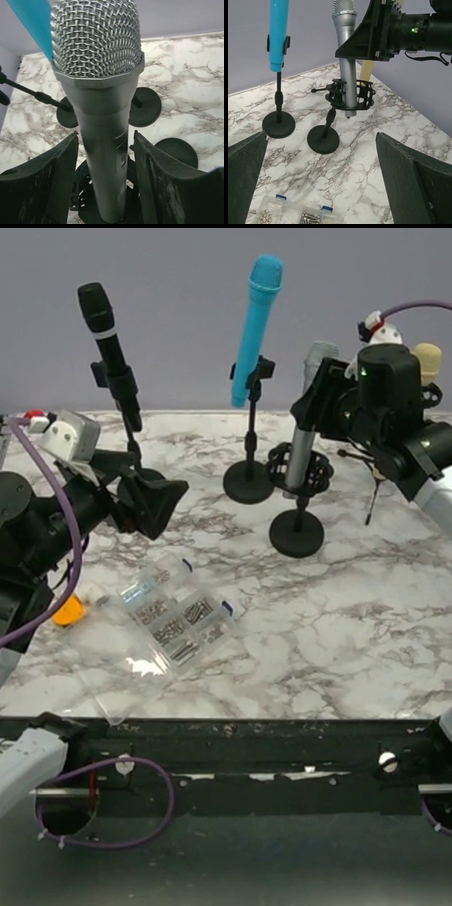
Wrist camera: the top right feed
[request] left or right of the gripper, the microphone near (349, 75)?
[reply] right
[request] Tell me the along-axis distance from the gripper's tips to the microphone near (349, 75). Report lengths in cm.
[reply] 21.5
